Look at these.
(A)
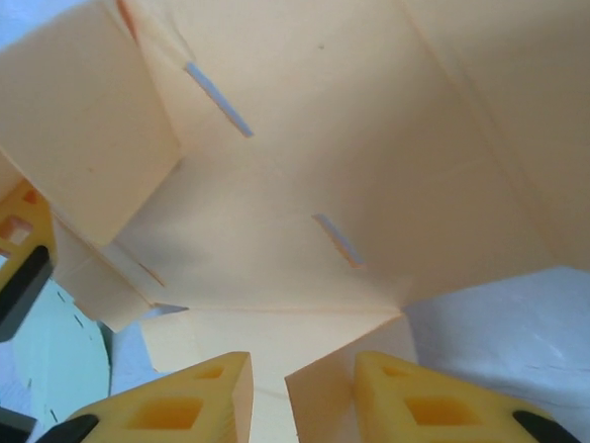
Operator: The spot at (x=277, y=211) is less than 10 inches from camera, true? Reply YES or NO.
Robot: YES
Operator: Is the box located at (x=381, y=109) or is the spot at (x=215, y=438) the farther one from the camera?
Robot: The box located at (x=381, y=109)
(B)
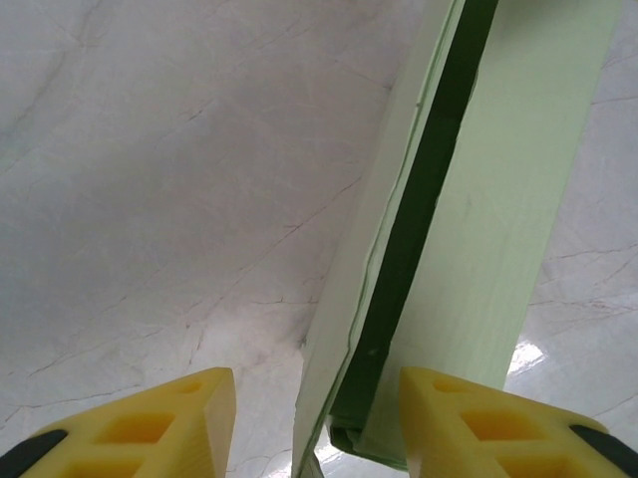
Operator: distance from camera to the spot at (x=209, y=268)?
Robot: About 8.0 inches
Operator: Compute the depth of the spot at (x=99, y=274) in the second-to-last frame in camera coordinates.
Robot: About 9.7 inches
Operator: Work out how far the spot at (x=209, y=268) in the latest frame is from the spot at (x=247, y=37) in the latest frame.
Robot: About 5.0 inches
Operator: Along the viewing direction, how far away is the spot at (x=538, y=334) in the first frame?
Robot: About 4.5 inches
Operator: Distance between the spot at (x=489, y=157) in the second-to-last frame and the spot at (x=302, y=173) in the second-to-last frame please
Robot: About 2.6 inches
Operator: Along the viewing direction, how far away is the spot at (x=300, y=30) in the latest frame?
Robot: About 8.3 inches
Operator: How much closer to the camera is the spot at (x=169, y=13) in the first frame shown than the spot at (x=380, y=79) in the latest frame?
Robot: 2.3 inches
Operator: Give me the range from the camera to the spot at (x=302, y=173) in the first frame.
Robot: About 6.0 inches
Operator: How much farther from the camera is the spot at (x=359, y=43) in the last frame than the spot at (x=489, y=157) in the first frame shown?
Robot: 3.8 inches
